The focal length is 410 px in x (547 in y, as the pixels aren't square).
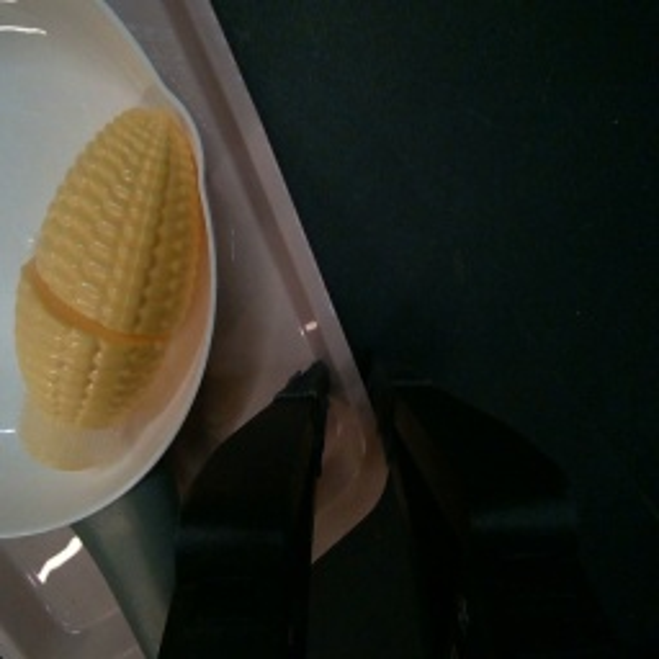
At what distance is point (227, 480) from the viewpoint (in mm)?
76

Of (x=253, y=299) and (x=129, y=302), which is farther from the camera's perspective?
(x=253, y=299)

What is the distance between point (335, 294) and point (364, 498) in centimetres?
6.1

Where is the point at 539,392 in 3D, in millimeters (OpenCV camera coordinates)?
(84, 20, 162)

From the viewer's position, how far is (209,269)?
113 mm

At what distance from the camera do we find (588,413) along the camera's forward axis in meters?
0.166

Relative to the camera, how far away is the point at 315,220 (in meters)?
0.141

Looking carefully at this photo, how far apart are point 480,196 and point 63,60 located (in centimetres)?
13.7

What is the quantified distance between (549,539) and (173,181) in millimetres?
100

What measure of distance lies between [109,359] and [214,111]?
68mm

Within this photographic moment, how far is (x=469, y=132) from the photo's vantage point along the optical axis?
0.464ft

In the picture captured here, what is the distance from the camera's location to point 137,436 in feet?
0.407

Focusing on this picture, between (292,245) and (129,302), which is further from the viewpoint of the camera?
(292,245)

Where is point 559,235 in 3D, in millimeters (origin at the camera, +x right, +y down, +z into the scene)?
(86, -26, 151)

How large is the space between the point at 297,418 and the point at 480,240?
0.089m

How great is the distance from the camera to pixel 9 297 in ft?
0.421

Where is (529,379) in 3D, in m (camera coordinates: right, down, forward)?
(0.079, 0.016, 0.161)

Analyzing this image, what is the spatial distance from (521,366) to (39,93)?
17.9 cm

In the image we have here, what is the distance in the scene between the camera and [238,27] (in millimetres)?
128

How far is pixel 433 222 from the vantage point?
0.478 ft
